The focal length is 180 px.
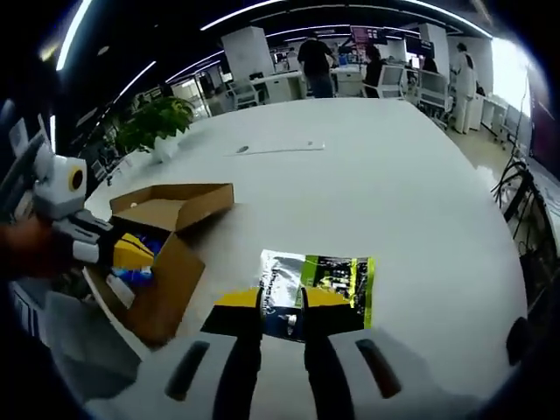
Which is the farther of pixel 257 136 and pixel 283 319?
pixel 257 136

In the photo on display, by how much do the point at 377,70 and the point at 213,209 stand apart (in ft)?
8.44

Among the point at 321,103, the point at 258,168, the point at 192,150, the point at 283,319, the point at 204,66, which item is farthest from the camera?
the point at 204,66

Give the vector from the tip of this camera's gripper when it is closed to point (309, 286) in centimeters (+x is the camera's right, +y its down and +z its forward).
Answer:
(2.5, 4.5, 8.8)

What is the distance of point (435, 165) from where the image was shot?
31.7cm

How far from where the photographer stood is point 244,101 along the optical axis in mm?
3029

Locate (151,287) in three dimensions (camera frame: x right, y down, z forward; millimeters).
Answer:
(-162, 101, 174)

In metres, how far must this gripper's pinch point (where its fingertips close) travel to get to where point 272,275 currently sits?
0.12

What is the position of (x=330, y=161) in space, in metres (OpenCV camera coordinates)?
(0.114, -0.105, 0.405)

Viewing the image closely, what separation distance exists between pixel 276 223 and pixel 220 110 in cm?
510.1

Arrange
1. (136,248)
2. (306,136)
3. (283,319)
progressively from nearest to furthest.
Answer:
1. (136,248)
2. (283,319)
3. (306,136)

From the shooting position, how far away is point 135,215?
297mm

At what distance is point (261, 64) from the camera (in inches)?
163.05

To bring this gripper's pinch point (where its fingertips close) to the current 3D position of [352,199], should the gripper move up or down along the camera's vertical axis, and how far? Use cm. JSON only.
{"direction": "up", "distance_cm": 6.8}

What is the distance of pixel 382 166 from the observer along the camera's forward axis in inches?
13.92

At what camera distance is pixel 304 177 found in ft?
1.26

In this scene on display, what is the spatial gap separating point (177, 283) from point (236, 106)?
3647mm

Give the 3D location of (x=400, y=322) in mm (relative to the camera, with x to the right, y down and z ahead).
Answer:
(141, 136, 151)

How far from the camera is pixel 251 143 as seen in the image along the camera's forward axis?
0.58 metres

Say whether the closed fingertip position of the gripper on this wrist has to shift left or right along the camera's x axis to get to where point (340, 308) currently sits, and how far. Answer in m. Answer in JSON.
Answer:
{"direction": "right", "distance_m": 0.018}

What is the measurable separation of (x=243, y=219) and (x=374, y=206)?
23.5 centimetres

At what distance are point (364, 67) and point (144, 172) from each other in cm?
312.2

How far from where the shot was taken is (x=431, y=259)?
0.19 meters

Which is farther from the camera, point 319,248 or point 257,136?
point 257,136

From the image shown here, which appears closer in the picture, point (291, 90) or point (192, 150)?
point (192, 150)

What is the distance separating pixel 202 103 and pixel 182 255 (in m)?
5.91

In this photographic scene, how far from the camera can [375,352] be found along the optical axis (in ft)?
0.14
